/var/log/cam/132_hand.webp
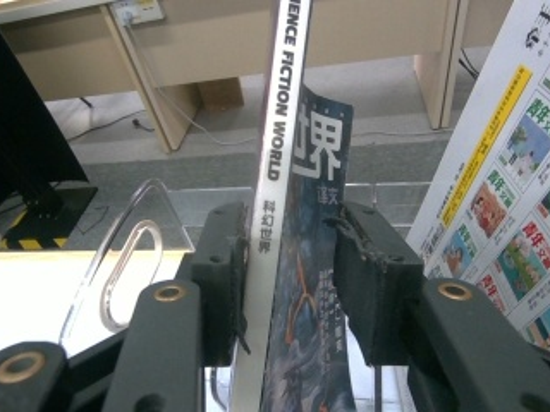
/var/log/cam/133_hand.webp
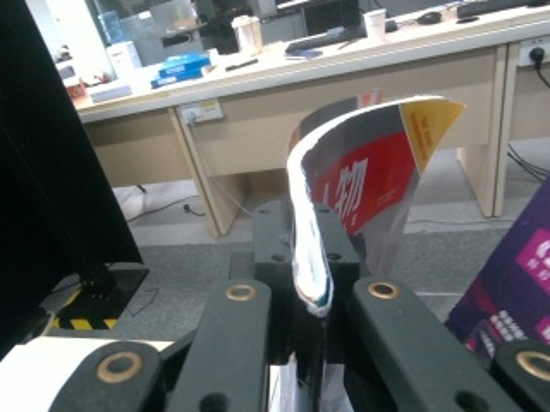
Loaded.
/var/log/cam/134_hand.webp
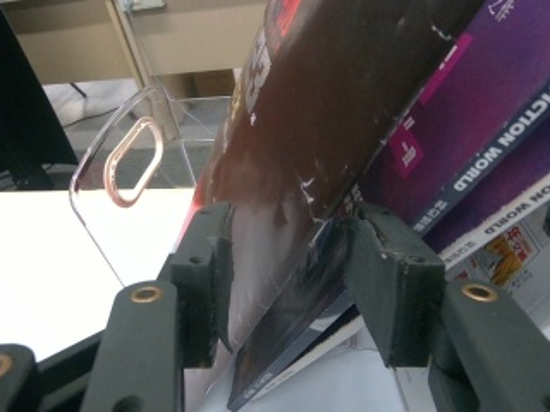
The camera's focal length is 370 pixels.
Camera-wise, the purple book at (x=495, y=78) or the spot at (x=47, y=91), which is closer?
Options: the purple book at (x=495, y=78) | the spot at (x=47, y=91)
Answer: the purple book at (x=495, y=78)
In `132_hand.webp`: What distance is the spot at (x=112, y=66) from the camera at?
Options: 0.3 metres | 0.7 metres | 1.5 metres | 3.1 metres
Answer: 1.5 metres
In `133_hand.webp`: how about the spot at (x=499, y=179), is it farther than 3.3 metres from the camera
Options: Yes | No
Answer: No
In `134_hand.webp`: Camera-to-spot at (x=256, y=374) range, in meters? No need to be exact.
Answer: 0.2 metres.
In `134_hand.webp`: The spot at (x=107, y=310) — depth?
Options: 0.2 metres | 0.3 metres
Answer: 0.3 metres
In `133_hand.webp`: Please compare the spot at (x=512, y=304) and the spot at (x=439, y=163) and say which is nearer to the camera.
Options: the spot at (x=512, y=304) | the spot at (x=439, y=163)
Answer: the spot at (x=512, y=304)
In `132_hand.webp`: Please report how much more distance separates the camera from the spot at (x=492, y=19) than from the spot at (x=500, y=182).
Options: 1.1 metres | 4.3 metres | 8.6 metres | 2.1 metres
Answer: 1.1 metres
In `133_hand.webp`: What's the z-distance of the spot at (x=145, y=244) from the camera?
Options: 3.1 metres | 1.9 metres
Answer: 1.9 metres
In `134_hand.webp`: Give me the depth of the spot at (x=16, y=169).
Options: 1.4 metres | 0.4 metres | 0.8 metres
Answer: 1.4 metres
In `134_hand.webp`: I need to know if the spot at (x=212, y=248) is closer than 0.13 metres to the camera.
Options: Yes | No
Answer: Yes
